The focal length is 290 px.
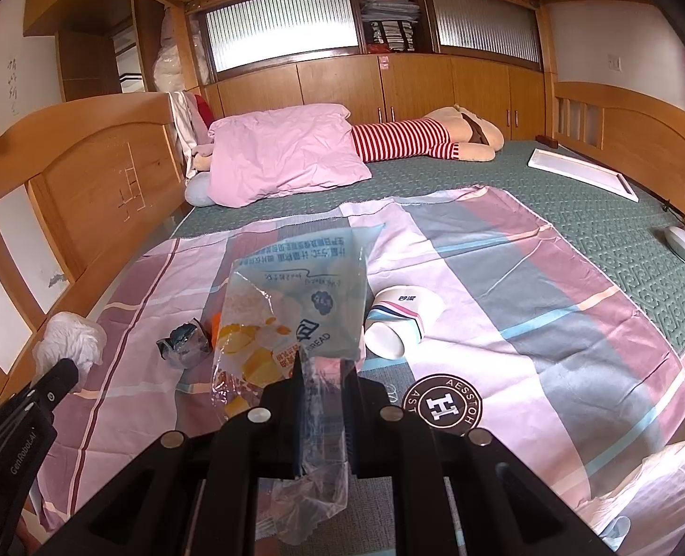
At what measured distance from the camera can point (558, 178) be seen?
0.761m

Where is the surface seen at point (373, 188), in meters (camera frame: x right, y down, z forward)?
(0.085, -0.245, 0.766)

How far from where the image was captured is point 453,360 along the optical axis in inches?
11.56

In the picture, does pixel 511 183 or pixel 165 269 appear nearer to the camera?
pixel 165 269

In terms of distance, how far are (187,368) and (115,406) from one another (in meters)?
0.127

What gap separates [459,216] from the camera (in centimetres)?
56.2

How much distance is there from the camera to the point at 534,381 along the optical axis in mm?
247

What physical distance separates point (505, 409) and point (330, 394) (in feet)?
0.755

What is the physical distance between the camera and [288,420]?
0.239 ft

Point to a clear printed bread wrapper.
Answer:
(293,310)

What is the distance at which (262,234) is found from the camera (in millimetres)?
605

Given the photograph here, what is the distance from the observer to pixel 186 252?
0.601 m

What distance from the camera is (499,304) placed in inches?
13.79

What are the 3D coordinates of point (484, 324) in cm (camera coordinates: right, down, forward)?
(17.7, 5.6, 32.7)

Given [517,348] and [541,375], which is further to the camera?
[517,348]

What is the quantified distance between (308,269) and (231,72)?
1476mm

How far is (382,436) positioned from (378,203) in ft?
2.028

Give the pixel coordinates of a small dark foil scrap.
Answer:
(184, 343)

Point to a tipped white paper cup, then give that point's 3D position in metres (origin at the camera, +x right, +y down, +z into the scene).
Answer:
(398, 322), at (0.058, 0.045, 0.291)

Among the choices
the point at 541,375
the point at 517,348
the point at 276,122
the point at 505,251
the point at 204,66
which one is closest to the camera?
the point at 541,375
